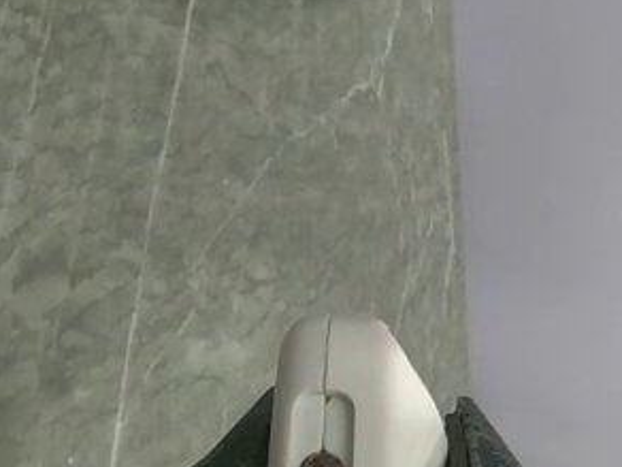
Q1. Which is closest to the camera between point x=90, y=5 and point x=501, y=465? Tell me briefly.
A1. Between point x=90, y=5 and point x=501, y=465, the one that comes first in depth is point x=501, y=465.

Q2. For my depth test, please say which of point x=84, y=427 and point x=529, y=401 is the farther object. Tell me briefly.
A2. Of point x=84, y=427 and point x=529, y=401, the more remote from the camera is point x=529, y=401.

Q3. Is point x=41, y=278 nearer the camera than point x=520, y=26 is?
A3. Yes.

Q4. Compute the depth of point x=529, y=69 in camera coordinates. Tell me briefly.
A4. Along the camera's viewing axis, point x=529, y=69 is 79.5 centimetres out.

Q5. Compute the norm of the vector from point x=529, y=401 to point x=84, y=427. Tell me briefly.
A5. Taking depth into account, point x=529, y=401 and point x=84, y=427 are 53.8 centimetres apart.

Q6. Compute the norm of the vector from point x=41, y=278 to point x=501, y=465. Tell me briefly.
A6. Point x=41, y=278 and point x=501, y=465 are 24.2 centimetres apart.

